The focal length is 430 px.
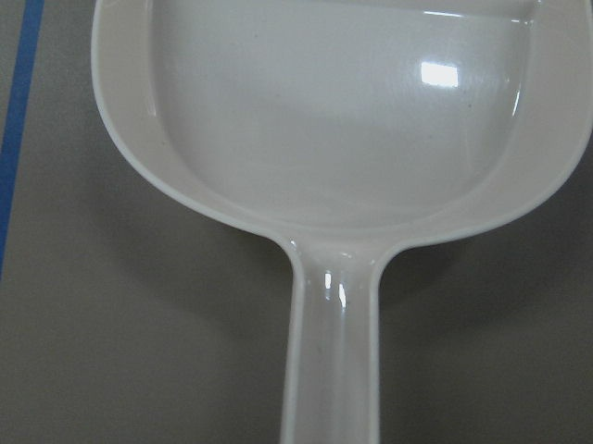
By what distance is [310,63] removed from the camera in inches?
9.12

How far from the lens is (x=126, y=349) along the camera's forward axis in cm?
21.2

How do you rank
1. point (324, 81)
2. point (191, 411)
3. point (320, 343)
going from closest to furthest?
point (320, 343), point (191, 411), point (324, 81)

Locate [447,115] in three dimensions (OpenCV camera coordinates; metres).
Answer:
(0.080, -0.058, 0.229)

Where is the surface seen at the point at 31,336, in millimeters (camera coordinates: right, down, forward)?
(-131, 55, 212)

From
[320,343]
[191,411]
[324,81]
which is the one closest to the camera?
[320,343]

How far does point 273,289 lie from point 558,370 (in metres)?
0.148

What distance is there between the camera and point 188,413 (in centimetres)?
20.9

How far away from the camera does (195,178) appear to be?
0.721 ft

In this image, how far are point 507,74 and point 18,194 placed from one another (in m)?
0.265

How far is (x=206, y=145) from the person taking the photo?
8.84 inches

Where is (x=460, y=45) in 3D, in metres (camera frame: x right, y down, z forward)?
(0.088, -0.097, 0.234)

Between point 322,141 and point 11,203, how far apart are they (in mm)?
163

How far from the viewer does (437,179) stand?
0.224m

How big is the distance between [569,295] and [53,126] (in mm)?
281

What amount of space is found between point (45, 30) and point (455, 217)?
236 millimetres

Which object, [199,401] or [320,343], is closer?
[320,343]

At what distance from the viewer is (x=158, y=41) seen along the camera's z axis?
0.762ft

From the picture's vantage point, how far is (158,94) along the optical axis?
227 mm

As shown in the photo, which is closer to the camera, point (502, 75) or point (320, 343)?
point (320, 343)

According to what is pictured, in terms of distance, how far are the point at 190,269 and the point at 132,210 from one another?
4.3 centimetres

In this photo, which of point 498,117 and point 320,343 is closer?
point 320,343

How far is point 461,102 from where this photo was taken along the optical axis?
230mm
